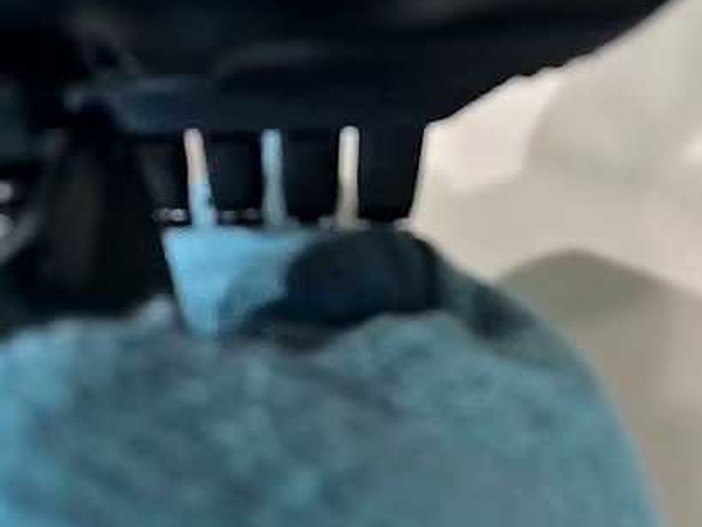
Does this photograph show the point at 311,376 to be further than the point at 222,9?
Yes

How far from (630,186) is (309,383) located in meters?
0.235

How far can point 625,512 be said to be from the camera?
0.308 feet

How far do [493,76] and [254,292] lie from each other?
48 millimetres

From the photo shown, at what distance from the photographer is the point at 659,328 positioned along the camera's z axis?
247 mm

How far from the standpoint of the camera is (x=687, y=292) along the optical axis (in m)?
0.239

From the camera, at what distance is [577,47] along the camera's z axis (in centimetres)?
6.2

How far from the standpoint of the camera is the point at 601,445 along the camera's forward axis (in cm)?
9.4

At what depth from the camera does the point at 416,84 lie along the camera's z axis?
0.064 meters

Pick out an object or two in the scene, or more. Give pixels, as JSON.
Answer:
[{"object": "cloth", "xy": [253, 488]}]

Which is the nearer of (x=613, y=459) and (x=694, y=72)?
(x=613, y=459)

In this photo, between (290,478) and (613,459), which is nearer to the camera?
(290,478)

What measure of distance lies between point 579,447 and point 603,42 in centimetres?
6.2

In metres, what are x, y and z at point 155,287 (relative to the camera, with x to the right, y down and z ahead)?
(-0.028, 0.003, 0.072)

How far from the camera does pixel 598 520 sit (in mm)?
88

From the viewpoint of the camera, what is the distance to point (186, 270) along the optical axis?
88 mm

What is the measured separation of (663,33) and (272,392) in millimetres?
261

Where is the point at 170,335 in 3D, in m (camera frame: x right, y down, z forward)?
(-0.023, 0.009, 0.064)
